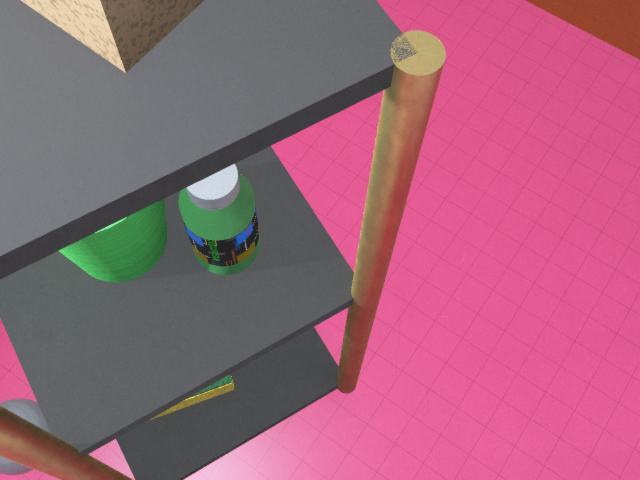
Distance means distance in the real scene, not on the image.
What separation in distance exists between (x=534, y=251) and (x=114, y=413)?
1.613ft

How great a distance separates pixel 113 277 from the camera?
0.475 meters

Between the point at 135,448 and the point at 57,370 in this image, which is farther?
the point at 135,448

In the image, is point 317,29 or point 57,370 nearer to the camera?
point 317,29

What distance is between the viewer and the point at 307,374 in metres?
0.713

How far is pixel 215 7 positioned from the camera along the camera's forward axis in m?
0.272

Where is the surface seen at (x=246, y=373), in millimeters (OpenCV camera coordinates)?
(-70, 127, 712)

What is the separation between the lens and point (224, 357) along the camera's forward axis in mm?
468

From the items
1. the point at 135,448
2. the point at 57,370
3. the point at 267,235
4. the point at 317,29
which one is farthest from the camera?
the point at 135,448

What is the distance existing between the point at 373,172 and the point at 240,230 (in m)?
0.128

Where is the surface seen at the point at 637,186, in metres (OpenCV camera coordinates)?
(0.349, -0.059, 0.819)

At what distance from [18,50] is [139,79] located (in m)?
0.045

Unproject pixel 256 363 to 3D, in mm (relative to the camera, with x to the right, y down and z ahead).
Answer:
(-61, 119, 716)

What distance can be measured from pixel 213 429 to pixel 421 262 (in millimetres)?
269

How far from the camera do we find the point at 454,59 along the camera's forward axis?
885 mm

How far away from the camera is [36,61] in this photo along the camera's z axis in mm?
261

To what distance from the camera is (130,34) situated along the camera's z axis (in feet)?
0.813

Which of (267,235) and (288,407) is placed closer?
(267,235)

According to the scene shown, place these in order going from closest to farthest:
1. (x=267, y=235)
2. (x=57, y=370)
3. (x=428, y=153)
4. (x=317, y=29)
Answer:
1. (x=317, y=29)
2. (x=57, y=370)
3. (x=267, y=235)
4. (x=428, y=153)

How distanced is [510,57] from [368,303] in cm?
52.0

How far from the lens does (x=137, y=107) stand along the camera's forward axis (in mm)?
254

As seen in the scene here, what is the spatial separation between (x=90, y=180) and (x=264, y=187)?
0.279 m

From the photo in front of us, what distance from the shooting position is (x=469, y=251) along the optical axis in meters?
0.783
